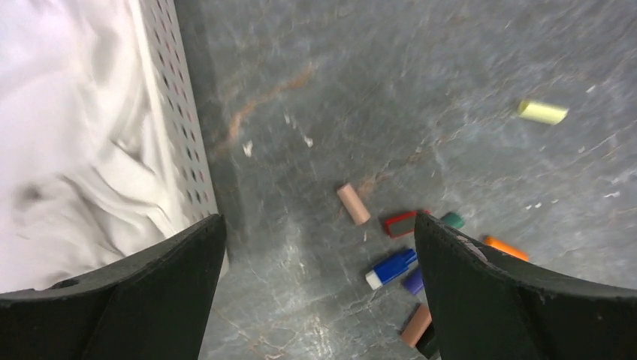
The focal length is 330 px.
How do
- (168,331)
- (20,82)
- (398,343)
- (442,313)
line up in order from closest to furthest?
(168,331) → (442,313) → (20,82) → (398,343)

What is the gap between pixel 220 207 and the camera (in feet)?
0.831

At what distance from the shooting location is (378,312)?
0.249 meters

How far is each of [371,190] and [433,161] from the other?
5.3cm

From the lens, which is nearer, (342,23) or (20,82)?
(20,82)

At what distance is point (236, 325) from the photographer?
250 mm

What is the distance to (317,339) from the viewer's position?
24.9cm

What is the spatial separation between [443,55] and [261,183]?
176mm

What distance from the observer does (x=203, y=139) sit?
0.835ft

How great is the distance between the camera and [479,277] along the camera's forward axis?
87 mm

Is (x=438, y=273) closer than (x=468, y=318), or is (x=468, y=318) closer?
(x=468, y=318)

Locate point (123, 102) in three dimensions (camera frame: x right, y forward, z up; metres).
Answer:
(-0.109, 0.175, 0.043)

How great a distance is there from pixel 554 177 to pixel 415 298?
14.4 centimetres

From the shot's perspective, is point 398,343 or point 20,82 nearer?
point 20,82

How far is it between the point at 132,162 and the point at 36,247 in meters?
0.064

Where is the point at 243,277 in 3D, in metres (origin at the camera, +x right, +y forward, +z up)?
(-0.062, 0.251, -0.075)

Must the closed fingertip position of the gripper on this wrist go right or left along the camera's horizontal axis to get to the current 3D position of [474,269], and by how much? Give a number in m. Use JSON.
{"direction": "right", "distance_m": 0.044}

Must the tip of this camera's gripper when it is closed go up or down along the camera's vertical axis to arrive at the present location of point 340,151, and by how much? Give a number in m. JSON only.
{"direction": "up", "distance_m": 0.042}

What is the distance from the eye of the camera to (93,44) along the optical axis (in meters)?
0.167

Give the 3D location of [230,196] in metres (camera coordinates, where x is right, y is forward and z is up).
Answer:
(-0.072, 0.253, -0.012)

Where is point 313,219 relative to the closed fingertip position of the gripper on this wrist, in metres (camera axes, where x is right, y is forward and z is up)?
(-0.006, 0.103, -0.011)

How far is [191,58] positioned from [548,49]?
28.4 centimetres

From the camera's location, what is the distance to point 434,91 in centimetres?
25.4

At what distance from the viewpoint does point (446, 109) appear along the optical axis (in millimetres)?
254

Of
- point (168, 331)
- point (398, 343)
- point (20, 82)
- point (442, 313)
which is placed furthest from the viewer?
point (398, 343)

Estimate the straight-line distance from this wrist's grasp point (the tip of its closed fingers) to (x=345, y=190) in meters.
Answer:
0.097

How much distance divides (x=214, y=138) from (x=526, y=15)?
0.266 metres
